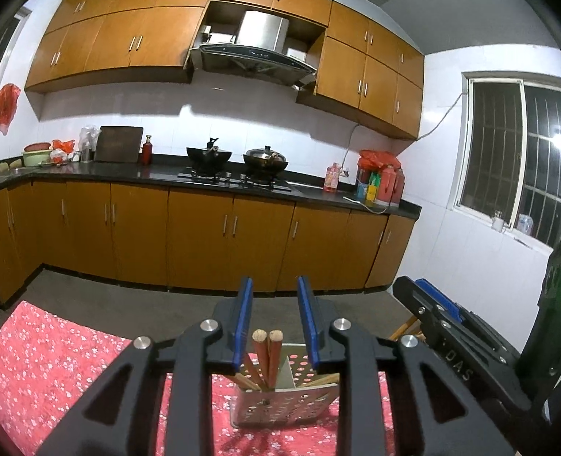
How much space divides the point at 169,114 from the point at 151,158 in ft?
1.206

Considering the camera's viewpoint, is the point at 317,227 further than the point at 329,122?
No

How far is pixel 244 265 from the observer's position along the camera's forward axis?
1405 millimetres

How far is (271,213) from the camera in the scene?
132.6 centimetres

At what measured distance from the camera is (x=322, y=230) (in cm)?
147.0

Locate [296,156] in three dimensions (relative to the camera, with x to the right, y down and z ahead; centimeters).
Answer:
(13.3, -59.5, 181.1)

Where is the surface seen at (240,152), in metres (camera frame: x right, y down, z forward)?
(-0.313, -0.593, 1.673)

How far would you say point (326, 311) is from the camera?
0.299ft

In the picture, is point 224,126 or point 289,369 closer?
point 289,369

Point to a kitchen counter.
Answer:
(167, 172)

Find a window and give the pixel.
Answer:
[514,150]

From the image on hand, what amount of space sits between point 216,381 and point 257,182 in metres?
1.250

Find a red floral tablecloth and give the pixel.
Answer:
(57, 362)

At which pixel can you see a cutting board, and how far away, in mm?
(118, 144), 1312 mm

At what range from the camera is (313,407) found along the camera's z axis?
0.216m

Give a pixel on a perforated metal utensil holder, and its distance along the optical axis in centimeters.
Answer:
[284, 406], 19.9 centimeters

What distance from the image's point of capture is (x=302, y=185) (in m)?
1.790

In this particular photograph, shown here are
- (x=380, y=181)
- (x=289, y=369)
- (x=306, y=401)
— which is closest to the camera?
(x=306, y=401)

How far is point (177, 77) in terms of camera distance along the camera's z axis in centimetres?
122.9

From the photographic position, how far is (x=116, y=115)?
49.73 inches

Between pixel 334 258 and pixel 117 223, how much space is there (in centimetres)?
146.2

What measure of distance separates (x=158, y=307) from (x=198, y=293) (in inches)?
12.34
